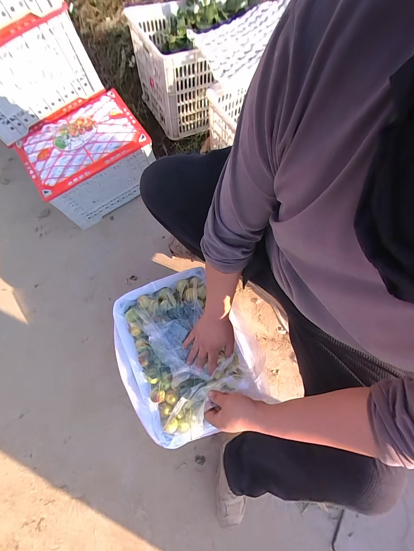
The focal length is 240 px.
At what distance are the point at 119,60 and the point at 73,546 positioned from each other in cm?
169.3

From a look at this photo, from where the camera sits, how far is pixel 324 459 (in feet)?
1.503

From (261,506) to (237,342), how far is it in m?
0.544

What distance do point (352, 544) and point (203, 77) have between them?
1537mm

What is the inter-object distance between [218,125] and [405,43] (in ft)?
2.369

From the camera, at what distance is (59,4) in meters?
0.642

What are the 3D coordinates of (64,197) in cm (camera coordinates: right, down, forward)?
(-47.0, -25.7, 81.8)

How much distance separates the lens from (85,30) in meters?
0.998

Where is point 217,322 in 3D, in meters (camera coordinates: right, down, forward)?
(0.025, 0.111, 0.563)

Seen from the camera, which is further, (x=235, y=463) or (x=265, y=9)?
(x=265, y=9)

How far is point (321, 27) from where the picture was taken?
17.9cm

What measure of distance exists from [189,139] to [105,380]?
963mm

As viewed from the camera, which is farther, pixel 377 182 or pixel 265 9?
pixel 265 9

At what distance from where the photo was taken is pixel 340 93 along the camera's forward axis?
0.627ft

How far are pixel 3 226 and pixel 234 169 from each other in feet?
3.592

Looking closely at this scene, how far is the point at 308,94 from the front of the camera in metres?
0.202

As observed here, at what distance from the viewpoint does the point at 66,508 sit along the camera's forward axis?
75.3 cm

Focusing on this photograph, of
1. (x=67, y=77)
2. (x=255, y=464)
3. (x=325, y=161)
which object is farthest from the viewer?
(x=67, y=77)

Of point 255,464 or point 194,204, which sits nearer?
point 194,204

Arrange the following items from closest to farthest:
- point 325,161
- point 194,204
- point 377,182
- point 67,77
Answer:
point 377,182 < point 325,161 < point 194,204 < point 67,77

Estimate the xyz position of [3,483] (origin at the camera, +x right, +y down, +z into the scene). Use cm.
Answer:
(-64.9, 66.7, 77.0)

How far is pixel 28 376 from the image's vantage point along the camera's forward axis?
2.811ft

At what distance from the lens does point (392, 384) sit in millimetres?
344
